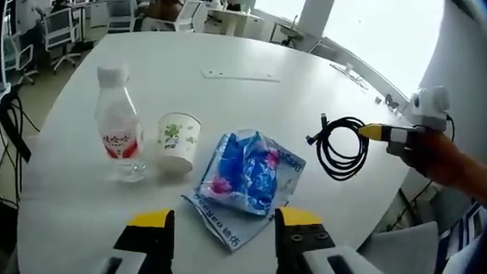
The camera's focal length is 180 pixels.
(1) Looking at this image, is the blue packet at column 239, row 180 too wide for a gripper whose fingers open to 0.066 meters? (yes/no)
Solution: yes
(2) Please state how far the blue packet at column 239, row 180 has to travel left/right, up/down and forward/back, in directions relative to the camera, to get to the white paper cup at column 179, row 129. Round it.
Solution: left by 0.09 meters, up by 0.07 meters, forward by 0.02 meters
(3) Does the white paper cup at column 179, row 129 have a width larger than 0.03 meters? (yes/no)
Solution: yes
